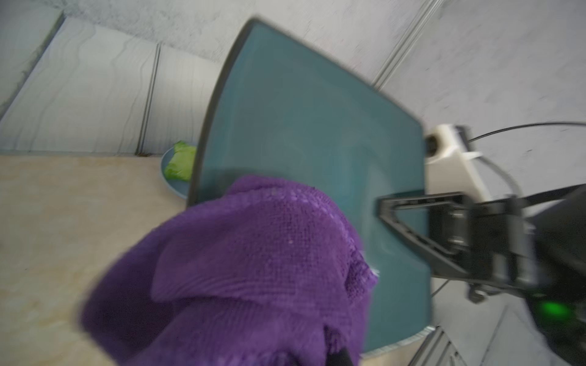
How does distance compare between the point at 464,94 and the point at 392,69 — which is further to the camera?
the point at 392,69

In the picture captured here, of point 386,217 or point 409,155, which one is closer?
point 386,217

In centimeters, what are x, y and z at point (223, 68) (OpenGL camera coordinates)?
(-4.2, 6.4, -11.5)

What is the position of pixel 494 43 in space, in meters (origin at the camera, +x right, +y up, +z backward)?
(0.482, 0.341, -0.504)

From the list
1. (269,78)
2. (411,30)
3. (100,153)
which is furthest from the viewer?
(411,30)

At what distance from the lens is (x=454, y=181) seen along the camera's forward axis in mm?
199

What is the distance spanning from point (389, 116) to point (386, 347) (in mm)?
172

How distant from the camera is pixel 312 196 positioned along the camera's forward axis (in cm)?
8.7

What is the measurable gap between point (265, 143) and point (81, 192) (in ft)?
1.608

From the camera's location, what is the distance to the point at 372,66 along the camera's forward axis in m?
0.688

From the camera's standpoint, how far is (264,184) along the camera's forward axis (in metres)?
0.088

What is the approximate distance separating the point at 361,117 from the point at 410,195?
0.078 metres

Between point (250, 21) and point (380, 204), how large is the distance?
0.146m

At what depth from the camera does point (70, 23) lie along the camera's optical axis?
0.315 meters

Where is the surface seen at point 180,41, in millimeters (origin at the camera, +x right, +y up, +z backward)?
(-234, 279, -408)

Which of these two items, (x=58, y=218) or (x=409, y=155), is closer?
(x=409, y=155)

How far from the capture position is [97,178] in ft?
1.389

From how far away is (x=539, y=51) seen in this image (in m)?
0.453

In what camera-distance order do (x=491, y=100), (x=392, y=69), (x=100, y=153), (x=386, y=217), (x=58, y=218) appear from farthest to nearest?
1. (x=392, y=69)
2. (x=491, y=100)
3. (x=100, y=153)
4. (x=58, y=218)
5. (x=386, y=217)

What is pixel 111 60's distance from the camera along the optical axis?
1.207ft

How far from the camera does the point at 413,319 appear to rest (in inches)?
6.60

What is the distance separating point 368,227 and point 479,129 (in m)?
0.623

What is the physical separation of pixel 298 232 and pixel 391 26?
74.2 cm
